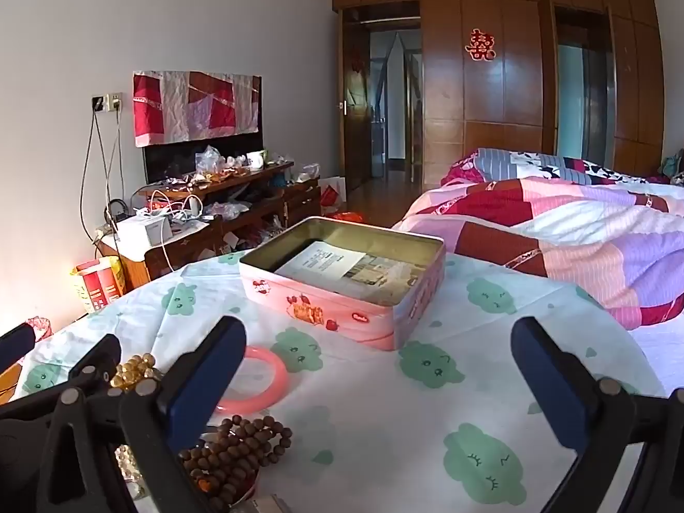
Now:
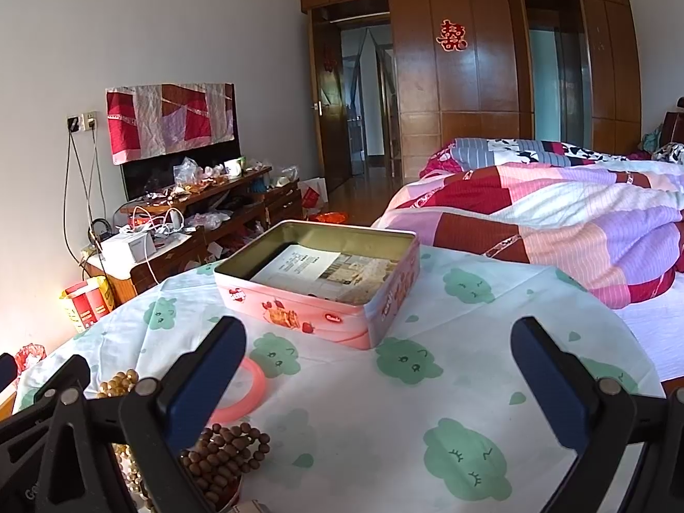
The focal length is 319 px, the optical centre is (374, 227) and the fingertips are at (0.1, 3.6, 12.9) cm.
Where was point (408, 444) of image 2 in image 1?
[427, 446]
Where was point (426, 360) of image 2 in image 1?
[449, 365]
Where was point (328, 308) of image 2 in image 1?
[354, 307]
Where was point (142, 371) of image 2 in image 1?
[158, 356]
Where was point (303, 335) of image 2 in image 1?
[326, 332]
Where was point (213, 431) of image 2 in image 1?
[232, 423]
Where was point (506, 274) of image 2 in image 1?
[528, 288]
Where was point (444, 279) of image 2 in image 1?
[468, 287]
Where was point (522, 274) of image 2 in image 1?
[543, 288]
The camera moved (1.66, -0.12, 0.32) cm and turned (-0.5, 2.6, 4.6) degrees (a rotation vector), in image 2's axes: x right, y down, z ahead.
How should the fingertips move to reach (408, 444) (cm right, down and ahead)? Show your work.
Same point in image 1: (427, 446)
Lens distortion: too large to triangulate
Depth: about 16.6 cm
Right of the camera: about 2.1 cm
Down from the camera: about 13.7 cm
From the fingertips = (right, down, depth) - fingertips = (2.1, 13.7, 16.6) - (0.1, 3.6, 12.9) = (2.0, 10.1, 3.7) cm
Would the fingertips close on that exact spot? no
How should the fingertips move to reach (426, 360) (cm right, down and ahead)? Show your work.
Same point in image 1: (449, 365)
Lens distortion: too large to triangulate
Depth: about 24.0 cm
Right of the camera: about 4.2 cm
Down from the camera: about 10.8 cm
From the fingertips = (right, down, depth) - fingertips = (4.2, 10.8, 24.0) - (0.1, 3.6, 12.9) = (4.1, 7.2, 11.1) cm
Would the fingertips close on that exact spot? no
